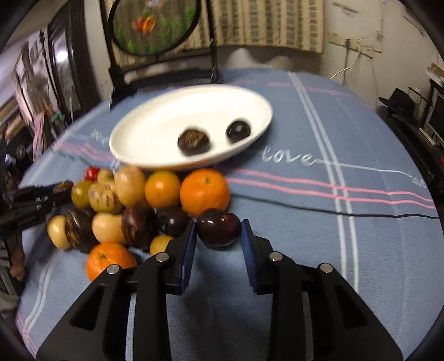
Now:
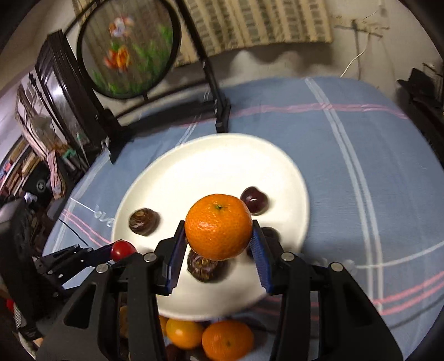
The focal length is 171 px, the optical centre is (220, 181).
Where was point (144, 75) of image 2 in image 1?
[161, 41]
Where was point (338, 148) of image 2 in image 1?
[302, 105]
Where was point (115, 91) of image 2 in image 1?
[133, 49]
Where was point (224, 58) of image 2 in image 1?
[224, 51]
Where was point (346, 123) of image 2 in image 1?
[312, 96]
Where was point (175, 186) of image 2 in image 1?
[171, 114]
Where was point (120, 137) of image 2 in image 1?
[123, 89]
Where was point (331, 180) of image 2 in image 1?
[293, 117]
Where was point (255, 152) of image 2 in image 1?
[238, 96]
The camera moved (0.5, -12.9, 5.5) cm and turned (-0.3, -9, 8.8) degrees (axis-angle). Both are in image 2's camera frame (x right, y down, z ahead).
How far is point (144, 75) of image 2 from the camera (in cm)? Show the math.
In image 1: (161, 41)
Lens distortion: too large to triangulate
Estimated depth: about 30.8 cm
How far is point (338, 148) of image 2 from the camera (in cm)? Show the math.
In image 1: (302, 105)
Lens distortion: too large to triangulate
Estimated depth: about 19.9 cm
